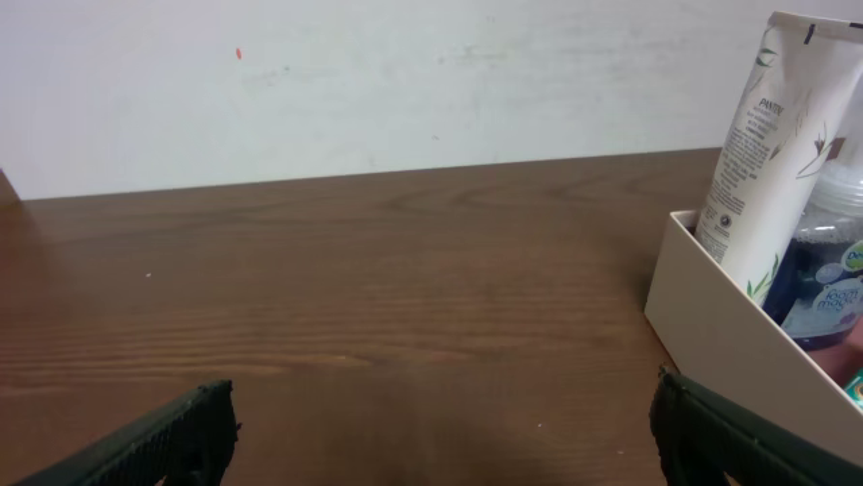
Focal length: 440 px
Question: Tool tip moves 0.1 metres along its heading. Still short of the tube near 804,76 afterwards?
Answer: Yes

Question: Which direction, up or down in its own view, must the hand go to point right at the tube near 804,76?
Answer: Up

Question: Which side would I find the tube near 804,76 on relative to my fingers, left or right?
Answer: Right

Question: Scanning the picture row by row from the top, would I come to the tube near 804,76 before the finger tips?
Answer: Yes

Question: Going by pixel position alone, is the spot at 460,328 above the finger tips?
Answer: Yes

